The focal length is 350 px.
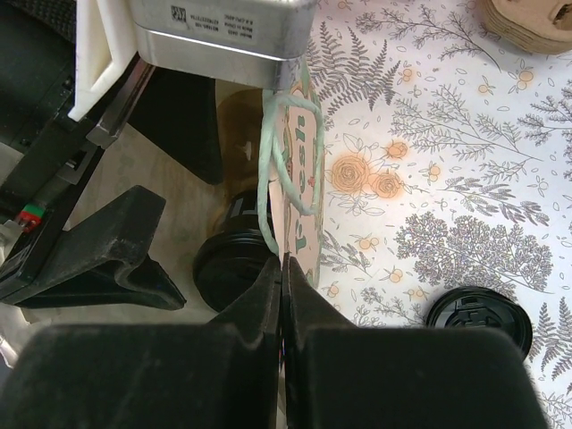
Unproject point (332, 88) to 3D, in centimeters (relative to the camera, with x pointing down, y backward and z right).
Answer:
(-14.4, -38.7, 5.0)

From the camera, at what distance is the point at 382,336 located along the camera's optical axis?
0.109 feet

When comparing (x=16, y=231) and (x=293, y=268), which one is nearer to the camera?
(x=293, y=268)

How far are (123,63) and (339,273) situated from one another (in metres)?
0.326

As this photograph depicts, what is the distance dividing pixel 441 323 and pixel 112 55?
35.5 cm

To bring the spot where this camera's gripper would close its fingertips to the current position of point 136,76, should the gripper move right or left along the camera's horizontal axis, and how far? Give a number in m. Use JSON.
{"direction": "left", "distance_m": 0.047}

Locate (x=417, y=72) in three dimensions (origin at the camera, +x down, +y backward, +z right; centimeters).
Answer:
(-15.5, -37.2, 14.0)

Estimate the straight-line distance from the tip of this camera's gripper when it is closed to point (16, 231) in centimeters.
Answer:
11.7

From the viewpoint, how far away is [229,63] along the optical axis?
8.5 cm

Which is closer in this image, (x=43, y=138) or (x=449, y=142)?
(x=43, y=138)

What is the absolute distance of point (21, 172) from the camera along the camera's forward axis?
12.7cm

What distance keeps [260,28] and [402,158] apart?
0.325 meters

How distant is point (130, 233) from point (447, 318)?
337 mm

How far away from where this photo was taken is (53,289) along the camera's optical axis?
146 mm

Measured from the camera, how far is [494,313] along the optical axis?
1.104 ft

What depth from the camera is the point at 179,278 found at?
0.298 meters

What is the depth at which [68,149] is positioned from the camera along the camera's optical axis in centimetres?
11.5

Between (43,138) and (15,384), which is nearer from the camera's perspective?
(15,384)

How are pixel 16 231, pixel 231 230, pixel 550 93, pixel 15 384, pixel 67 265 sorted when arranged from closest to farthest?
pixel 15 384 → pixel 67 265 → pixel 16 231 → pixel 231 230 → pixel 550 93

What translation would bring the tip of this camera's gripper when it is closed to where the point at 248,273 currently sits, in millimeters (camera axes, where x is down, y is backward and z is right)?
(22, -117, -27)

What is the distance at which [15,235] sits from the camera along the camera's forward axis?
0.496 feet

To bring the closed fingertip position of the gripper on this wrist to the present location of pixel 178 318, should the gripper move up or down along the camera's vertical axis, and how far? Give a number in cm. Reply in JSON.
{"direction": "down", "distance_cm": 6.0}

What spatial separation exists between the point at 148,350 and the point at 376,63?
407mm

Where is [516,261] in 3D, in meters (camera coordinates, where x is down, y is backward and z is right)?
(0.044, -0.354, 0.234)

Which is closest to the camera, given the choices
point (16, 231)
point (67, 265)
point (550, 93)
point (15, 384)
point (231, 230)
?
point (15, 384)

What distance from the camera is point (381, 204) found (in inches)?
14.85

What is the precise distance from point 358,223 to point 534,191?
0.587ft
